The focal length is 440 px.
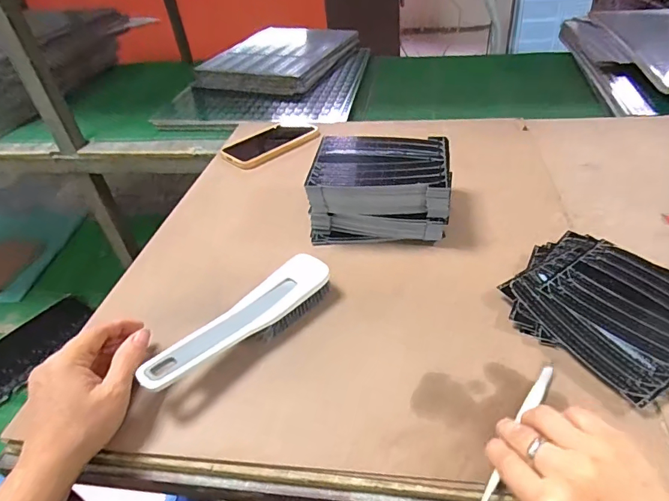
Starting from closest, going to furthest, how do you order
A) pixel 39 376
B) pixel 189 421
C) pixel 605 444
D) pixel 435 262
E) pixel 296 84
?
1. pixel 605 444
2. pixel 39 376
3. pixel 189 421
4. pixel 435 262
5. pixel 296 84

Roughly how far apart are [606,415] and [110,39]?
150.9 cm

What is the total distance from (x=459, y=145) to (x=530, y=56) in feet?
1.793

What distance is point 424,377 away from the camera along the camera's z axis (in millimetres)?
381

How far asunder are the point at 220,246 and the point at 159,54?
1.201 metres

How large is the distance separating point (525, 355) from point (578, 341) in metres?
0.048

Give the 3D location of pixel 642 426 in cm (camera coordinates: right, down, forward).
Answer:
(24.1, 13.8, 32.8)

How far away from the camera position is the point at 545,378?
0.361 m

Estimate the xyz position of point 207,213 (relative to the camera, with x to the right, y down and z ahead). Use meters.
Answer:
(-0.169, -0.051, 0.605)

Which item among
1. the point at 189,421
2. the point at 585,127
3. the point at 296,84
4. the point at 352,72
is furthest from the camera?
the point at 352,72

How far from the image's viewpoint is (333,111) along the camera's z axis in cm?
92.0

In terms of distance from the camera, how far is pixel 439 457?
326mm

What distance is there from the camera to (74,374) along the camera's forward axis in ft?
1.094

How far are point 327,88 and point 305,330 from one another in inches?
29.90

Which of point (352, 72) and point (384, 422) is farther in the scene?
point (352, 72)

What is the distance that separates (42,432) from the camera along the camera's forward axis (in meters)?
0.325

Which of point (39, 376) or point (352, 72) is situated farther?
point (352, 72)

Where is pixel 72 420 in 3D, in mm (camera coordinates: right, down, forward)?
(-186, 122, 326)

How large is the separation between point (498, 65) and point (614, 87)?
0.271m

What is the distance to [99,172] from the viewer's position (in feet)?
3.225

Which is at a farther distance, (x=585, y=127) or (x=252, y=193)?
(x=585, y=127)

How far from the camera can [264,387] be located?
38.8 cm

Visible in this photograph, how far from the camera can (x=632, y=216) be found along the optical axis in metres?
0.527
